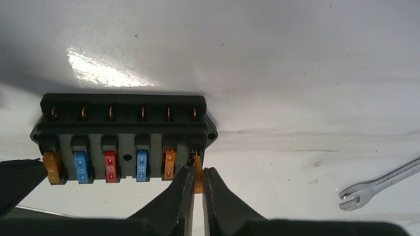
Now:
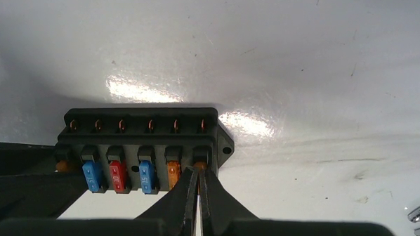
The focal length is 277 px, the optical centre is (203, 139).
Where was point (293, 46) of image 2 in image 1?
[303, 53]
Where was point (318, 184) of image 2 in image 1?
[286, 169]
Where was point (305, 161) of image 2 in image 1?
[282, 149]
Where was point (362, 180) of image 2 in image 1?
[318, 166]
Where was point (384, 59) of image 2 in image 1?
[362, 75]
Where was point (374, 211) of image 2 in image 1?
[318, 191]
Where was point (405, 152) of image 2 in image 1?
[353, 146]
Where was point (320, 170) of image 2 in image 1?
[291, 157]
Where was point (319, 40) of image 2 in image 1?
[324, 51]
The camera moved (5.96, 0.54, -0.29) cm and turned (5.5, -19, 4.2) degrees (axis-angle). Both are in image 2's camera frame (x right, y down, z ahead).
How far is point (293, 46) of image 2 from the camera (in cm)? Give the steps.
Match in image 1: (303, 53)
Lens distortion: small
With the camera's turn undone = (303, 53) rotated by (-5.5, 19, -4.2) degrees = (413, 56)
Parallax in x = 413 - 293 = 120 px
Pixels from centre = 413 - 203 = 210 px
Depth = (focal length × move right - pixels from centre × move ahead) / parallax = (277 × 5.96 - 210 × (-0.29)) / 120 = (1650.92 - (-60.9)) / 120 = 1711.82 / 120 = 14.3 cm
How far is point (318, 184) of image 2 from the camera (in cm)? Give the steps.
Match in image 1: (286, 169)
Lens distortion: small
With the camera's turn undone = (286, 169) rotated by (-5.5, 19, -4.2) degrees = (408, 193)
Parallax in x = 408 - 318 = 90 px
Pixels from centre = 408 - 203 = 205 px
Depth = (focal length × move right - pixels from centre × move ahead) / parallax = (277 × 5.96 - 205 × (-0.29)) / 90 = (1650.92 - (-59.45)) / 90 = 1710.37 / 90 = 19.0 cm
